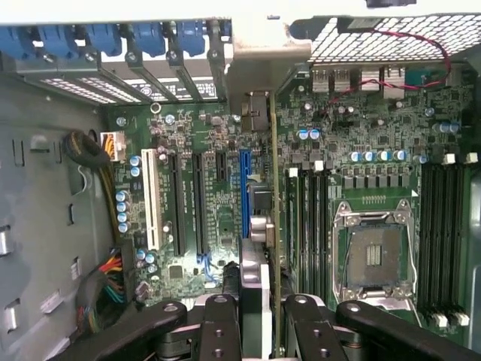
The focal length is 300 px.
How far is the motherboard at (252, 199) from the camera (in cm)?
27.2
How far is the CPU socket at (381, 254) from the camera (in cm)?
27.4
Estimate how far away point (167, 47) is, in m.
0.143
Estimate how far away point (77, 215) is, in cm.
21.2
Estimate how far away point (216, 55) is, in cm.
14.7
